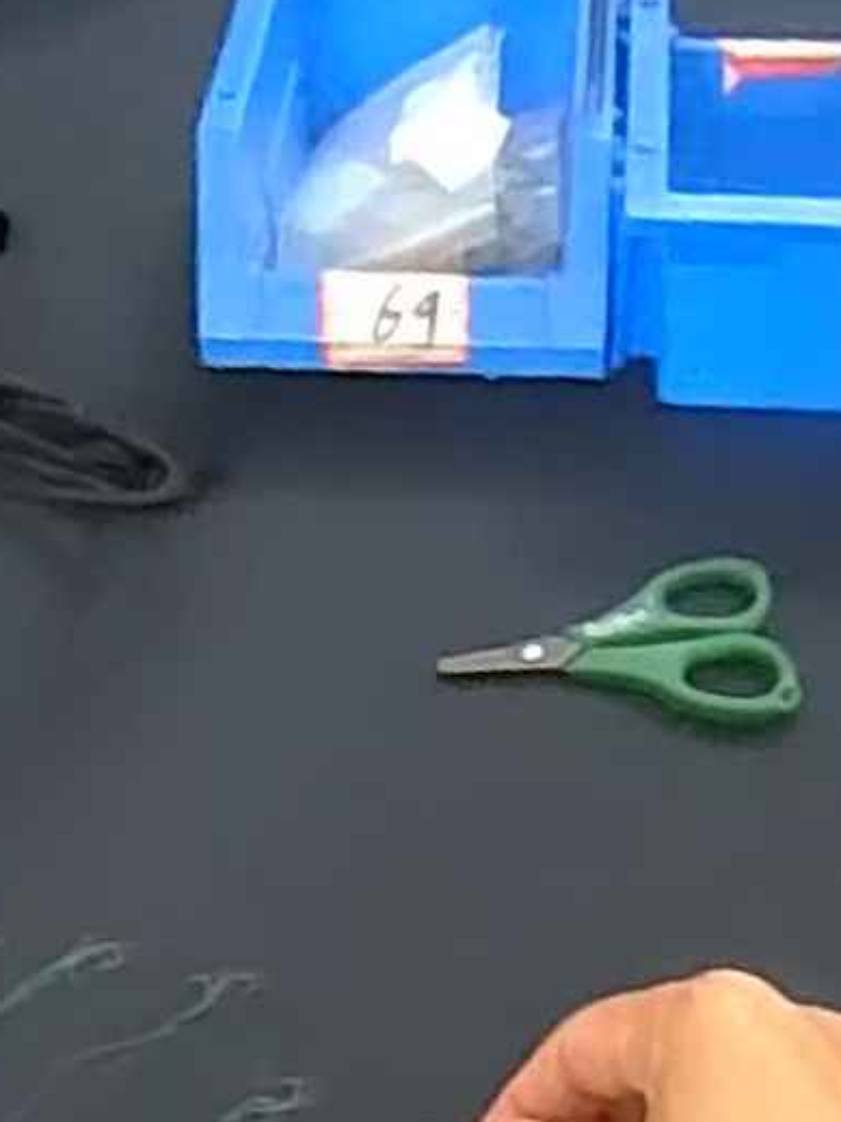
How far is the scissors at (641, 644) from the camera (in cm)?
48.7
